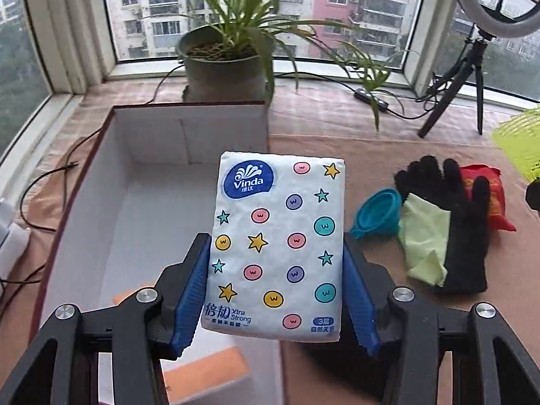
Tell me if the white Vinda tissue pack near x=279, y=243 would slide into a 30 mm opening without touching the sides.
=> no
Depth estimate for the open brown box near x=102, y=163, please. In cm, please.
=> 28.1 cm
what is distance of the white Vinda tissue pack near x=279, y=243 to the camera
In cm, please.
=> 10.6 cm
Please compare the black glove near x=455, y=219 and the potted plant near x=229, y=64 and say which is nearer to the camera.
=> the black glove
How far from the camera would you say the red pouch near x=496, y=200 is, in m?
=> 0.319 m
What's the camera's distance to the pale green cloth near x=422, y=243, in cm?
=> 30.3 cm
